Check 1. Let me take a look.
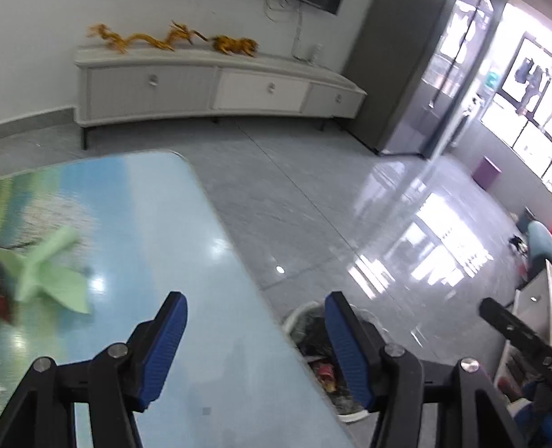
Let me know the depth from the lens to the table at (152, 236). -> Roughly 26.4 centimetres.
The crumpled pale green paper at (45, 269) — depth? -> Roughly 16.4 centimetres.
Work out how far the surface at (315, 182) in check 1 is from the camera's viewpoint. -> Roughly 136.6 centimetres.
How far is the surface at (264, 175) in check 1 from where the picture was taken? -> Roughly 125.2 centimetres.
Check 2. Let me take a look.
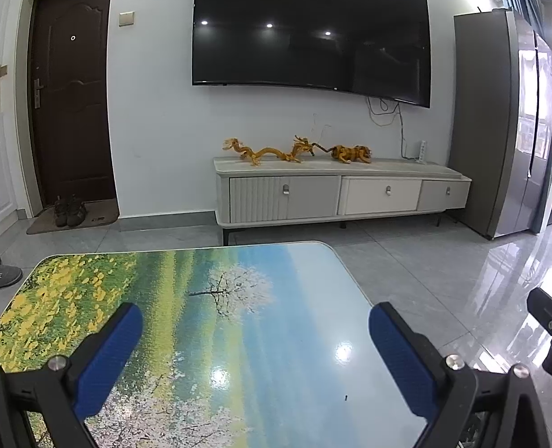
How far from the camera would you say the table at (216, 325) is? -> Roughly 32.8 centimetres.
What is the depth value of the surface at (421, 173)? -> Roughly 157.4 centimetres.
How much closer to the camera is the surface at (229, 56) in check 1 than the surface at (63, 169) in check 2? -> 57.5 centimetres.
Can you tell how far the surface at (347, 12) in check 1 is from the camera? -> Roughly 149.3 centimetres.
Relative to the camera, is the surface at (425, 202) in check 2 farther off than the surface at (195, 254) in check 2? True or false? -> True.
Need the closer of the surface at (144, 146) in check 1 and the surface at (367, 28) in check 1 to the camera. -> The surface at (144, 146) in check 1.
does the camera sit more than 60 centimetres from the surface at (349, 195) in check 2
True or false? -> True.
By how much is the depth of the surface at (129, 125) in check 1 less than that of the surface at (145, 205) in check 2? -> 31.9 centimetres.
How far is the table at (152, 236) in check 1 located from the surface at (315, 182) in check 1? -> Roughly 117.0 centimetres.
